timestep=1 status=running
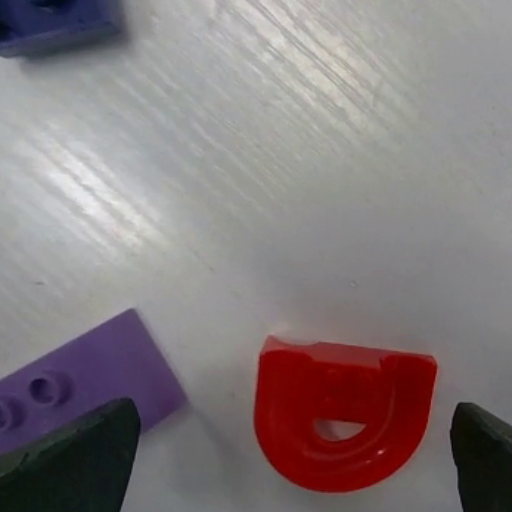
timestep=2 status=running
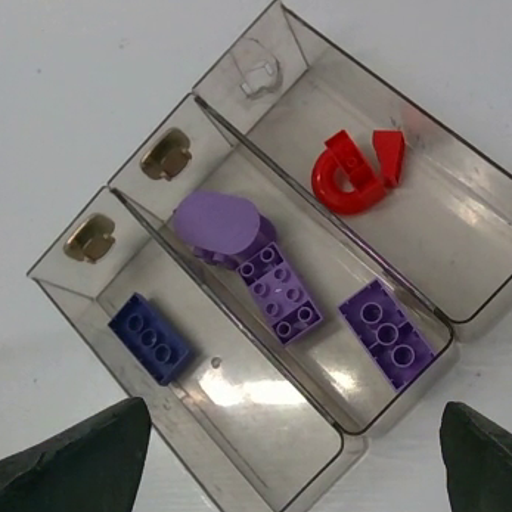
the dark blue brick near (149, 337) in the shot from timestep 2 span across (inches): 1.3
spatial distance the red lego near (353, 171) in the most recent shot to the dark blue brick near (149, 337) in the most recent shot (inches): 6.9
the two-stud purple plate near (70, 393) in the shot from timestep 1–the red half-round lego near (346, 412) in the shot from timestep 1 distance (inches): 2.9
